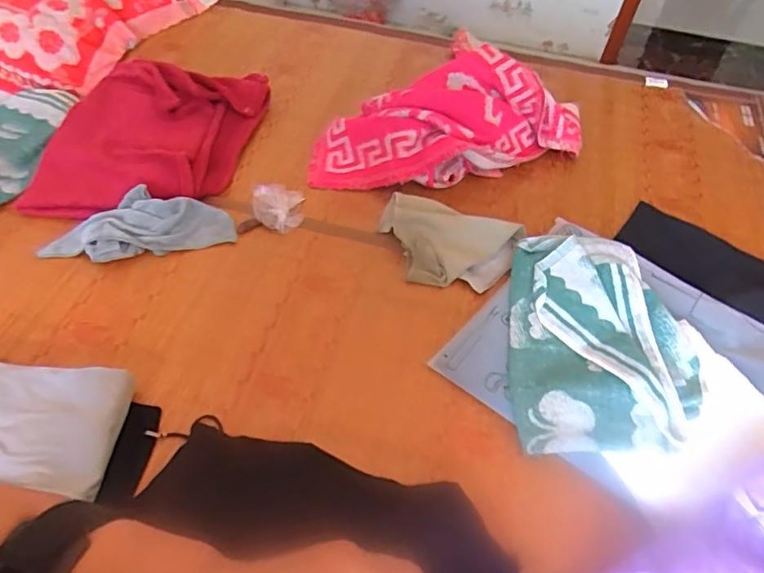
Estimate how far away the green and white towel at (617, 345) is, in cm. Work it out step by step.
Endpoints: (601, 238), (601, 452)
True span ≈ 32.3 cm
Span in pixels = 452 - 238 = 214 px
Focal length ≈ 530 px
Distance = focal length · true span / span in pixels = 530 · 32.3 / 214 = 80.0 cm
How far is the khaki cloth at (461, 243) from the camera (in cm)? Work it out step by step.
Endpoints: (378, 229), (510, 266)
True span ≈ 23.8 cm
Span in pixels = √((510 - 378)² + (266 - 229)²) = 137 px
Distance = focal length · true span / span in pixels = 530 · 23.8 / 137 = 92.1 cm
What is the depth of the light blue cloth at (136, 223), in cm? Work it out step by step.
Endpoints: (37, 252), (235, 226)
True span ≈ 34.3 cm
Span in pixels = √((235 - 37)² + (252 - 226)²) = 200 px
Distance = focal length · true span / span in pixels = 530 · 34.3 / 200 = 90.9 cm
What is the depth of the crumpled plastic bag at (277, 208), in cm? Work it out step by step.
Endpoints: (251, 200), (304, 200)
True span ≈ 9.6 cm
Span in pixels = 304 - 251 = 53 px
Distance = focal length · true span / span in pixels = 530 · 9.6 / 53 = 96.0 cm
